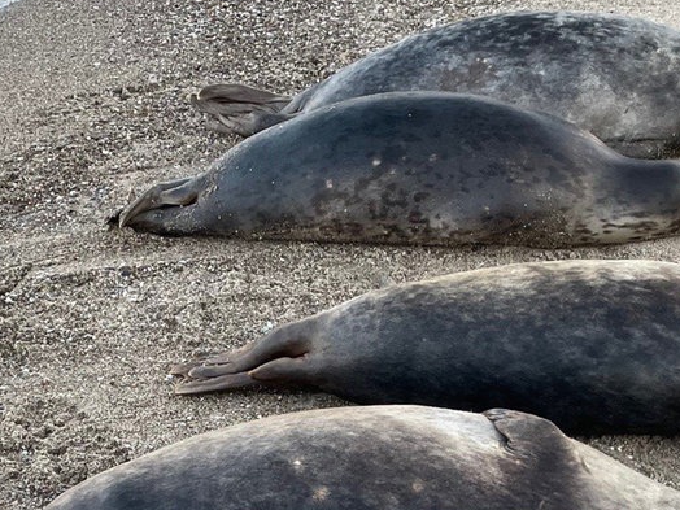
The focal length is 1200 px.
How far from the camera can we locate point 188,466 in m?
3.36

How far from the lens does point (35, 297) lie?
4.70 m

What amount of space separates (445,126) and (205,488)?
217 centimetres

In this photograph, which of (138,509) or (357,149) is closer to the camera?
(138,509)

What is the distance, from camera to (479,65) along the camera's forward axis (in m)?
5.54

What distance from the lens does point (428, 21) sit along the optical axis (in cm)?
703

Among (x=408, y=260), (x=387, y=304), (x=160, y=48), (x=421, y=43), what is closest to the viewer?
(x=387, y=304)

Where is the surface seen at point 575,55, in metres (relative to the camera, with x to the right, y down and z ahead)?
(1.08, -0.92, 5.48)

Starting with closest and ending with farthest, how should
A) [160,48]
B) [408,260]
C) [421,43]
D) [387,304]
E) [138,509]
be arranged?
[138,509]
[387,304]
[408,260]
[421,43]
[160,48]

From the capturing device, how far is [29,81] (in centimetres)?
680

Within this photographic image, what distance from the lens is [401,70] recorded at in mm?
5653

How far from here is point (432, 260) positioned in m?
4.81

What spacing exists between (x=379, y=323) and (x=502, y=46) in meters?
2.11

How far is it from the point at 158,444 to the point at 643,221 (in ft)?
7.08

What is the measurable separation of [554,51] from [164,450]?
9.55 feet

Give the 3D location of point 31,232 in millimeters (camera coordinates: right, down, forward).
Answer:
(-1316, -94, 5228)

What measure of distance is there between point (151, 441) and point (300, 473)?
0.83 meters

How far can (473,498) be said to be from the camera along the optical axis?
312 cm

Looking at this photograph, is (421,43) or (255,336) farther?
(421,43)

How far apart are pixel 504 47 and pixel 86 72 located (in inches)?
98.8

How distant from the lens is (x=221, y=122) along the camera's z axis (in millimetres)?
5979

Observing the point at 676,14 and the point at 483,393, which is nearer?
the point at 483,393

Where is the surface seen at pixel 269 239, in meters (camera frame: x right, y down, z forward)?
(-0.29, -0.06, 5.03)
